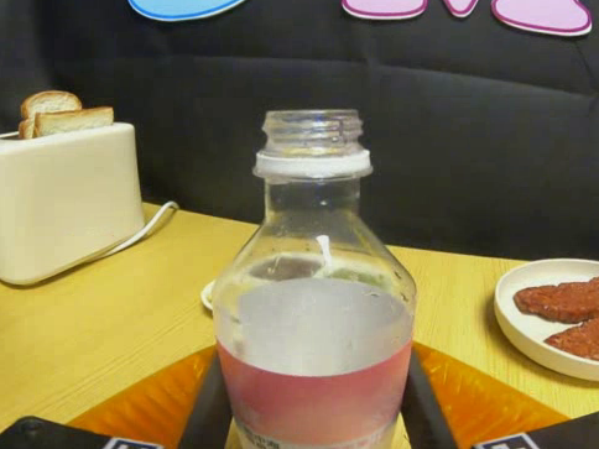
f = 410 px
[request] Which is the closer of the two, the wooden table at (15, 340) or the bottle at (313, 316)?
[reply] the bottle
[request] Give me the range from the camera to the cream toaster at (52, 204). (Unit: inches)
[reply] roughly 14.4 in
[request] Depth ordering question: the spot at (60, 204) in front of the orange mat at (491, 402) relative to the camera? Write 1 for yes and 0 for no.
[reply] 0
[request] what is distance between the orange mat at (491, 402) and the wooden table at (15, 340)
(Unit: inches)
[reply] roughly 13.2 in
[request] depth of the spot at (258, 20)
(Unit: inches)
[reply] roughly 19.9 in
